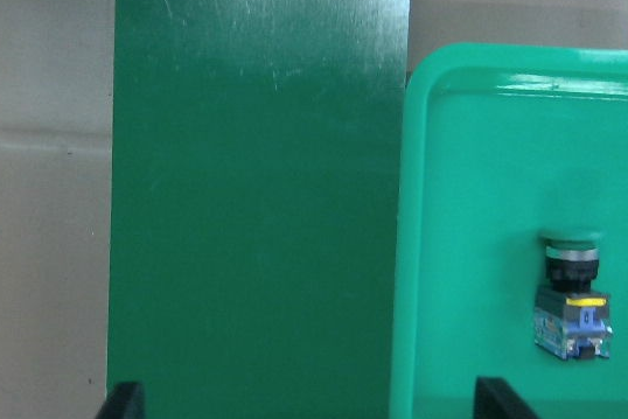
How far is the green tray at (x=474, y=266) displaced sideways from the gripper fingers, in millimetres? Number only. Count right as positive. +123
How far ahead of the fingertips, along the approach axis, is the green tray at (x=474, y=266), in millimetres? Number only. 193
